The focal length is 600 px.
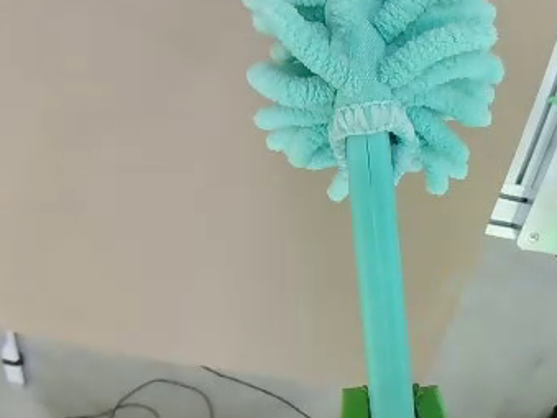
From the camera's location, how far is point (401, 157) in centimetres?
13.5

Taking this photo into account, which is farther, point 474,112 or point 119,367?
point 119,367

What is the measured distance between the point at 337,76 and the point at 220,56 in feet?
0.77

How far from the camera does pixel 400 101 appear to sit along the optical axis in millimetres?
131

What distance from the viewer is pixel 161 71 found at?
1.160 ft

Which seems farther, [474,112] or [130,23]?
[130,23]

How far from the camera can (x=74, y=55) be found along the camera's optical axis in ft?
1.15

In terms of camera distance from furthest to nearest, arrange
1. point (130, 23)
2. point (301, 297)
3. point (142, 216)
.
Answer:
point (301, 297), point (142, 216), point (130, 23)

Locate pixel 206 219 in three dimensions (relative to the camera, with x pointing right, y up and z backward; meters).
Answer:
(-0.049, -0.007, -0.405)

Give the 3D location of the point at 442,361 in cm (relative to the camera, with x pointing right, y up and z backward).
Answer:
(46.8, -43.7, -163.1)

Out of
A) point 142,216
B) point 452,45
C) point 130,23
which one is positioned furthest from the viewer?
point 142,216

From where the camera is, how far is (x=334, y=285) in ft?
1.40

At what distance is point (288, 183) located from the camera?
0.39 m

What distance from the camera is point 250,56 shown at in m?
0.35

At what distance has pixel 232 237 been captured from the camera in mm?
411

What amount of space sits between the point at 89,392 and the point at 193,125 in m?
1.64

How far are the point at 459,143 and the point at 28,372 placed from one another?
1.90 m

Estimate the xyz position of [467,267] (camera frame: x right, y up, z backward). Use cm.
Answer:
(13.7, -4.2, -41.6)

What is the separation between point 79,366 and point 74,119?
1.53 metres

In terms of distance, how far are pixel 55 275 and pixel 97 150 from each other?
0.378ft

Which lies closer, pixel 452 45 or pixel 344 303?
pixel 452 45

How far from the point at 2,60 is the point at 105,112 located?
0.261 ft

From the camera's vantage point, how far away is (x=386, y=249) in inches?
4.91
